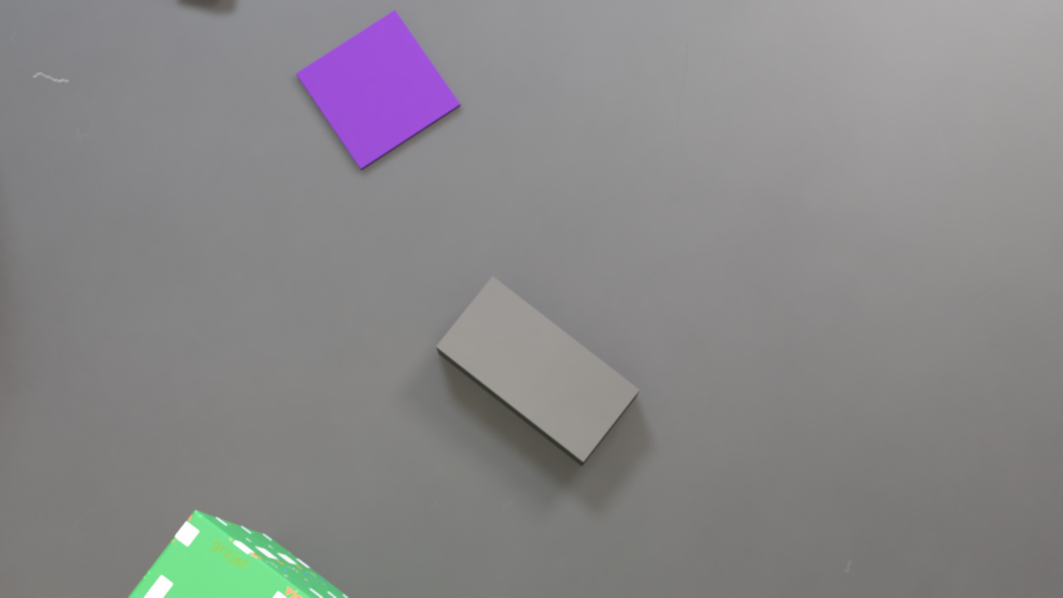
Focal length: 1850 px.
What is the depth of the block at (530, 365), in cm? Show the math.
Real span ~ 7.2 cm
Endpoints: (463, 312), (610, 428)
Span in the image = sqrt((610 - 463)**2 + (428 - 312)**2) = 187 px
Depth = focal length * real span / span in the image = 1850 * 7.2 / 187 = 71.2 cm
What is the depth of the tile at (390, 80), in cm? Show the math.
Real span ~ 4.8 cm
Endpoints: (329, 122), (427, 56)
Span in the image = sqrt((427 - 329)**2 + (122 - 56)**2) = 118 px
Depth = focal length * real span / span in the image = 1850 * 4.8 / 118 = 75.3 cm
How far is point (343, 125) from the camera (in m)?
0.746
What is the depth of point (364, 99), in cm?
74.8
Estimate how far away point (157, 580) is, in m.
0.561
